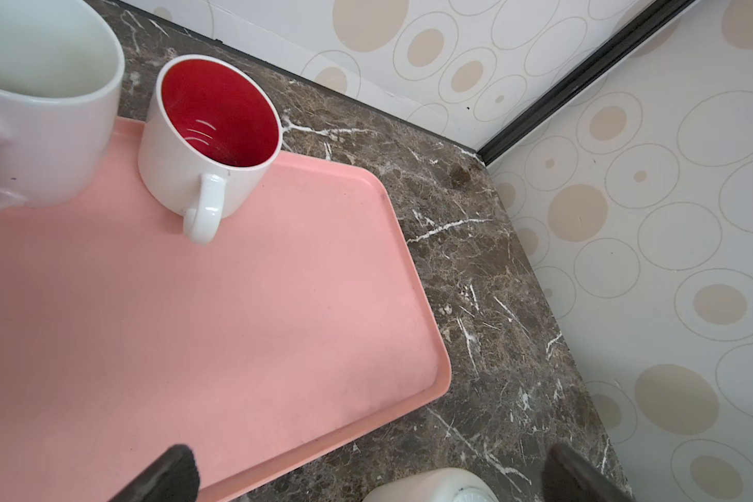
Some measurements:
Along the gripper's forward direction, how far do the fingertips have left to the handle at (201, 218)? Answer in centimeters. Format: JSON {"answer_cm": 15.8}
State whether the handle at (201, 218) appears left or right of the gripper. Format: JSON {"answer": "left"}
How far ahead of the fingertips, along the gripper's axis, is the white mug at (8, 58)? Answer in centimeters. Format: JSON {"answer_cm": 15.6}
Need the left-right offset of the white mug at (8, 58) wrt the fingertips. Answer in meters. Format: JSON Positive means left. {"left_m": 0.192}
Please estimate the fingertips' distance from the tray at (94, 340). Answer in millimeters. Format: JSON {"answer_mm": 202}
